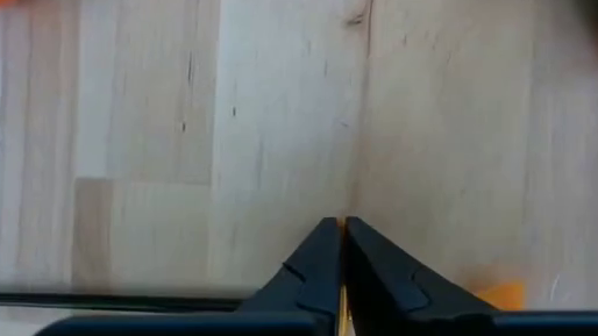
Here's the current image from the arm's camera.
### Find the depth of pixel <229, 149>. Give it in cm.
10.9 cm

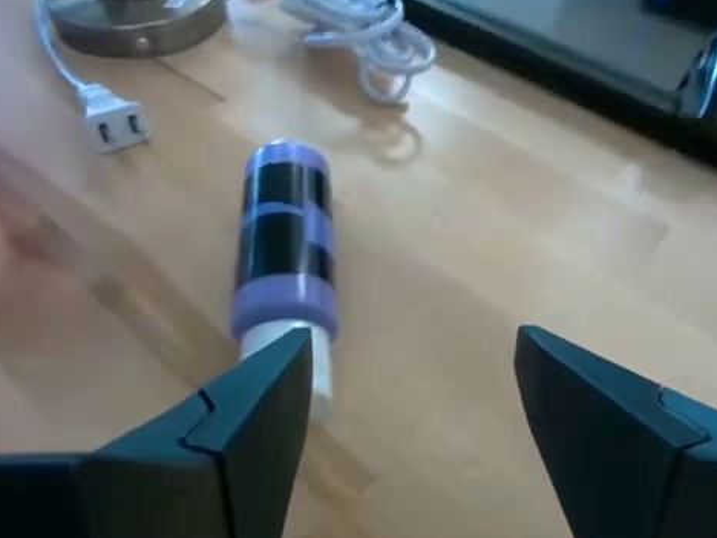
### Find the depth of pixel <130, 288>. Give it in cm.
18.5 cm

